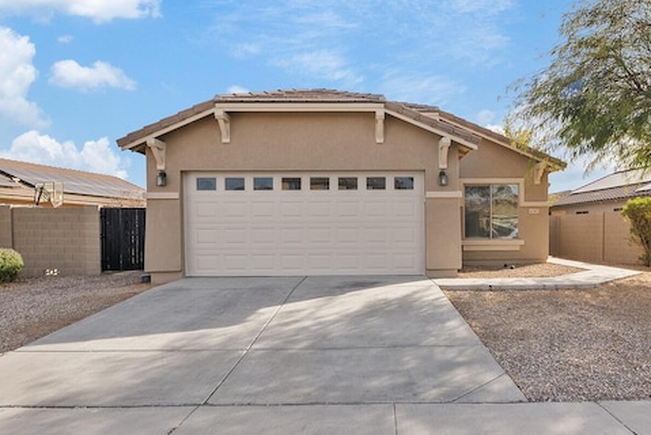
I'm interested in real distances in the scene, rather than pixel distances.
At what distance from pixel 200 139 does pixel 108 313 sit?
482 centimetres

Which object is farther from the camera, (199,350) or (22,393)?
(199,350)

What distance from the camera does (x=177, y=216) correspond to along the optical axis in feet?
34.6

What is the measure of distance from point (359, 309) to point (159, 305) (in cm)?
347

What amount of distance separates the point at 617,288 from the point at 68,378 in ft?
31.8

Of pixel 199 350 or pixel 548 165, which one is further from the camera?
pixel 548 165

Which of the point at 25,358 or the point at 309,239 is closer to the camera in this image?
the point at 25,358

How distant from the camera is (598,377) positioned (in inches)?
175

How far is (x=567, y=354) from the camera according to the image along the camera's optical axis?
200 inches

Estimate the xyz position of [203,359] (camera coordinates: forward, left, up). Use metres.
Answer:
(5.10, 1.38, -1.61)

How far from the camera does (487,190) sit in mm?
13900

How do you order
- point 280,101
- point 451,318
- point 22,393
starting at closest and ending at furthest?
point 22,393 → point 451,318 → point 280,101

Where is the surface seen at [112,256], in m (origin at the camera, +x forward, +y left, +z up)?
(12.66, 5.98, -1.09)

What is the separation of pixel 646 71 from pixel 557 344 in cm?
613

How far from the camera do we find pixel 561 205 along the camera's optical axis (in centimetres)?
2474

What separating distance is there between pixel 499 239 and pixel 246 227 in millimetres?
7673

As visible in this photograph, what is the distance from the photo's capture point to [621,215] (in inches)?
577

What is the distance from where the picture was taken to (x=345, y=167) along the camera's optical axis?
34.9 ft

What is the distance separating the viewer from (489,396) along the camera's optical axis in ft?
13.2

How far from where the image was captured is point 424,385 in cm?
428

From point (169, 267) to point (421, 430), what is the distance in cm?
838

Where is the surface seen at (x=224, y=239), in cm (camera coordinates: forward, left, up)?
(1075, 238, -53)

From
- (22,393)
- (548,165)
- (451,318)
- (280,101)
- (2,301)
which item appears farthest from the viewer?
(548,165)
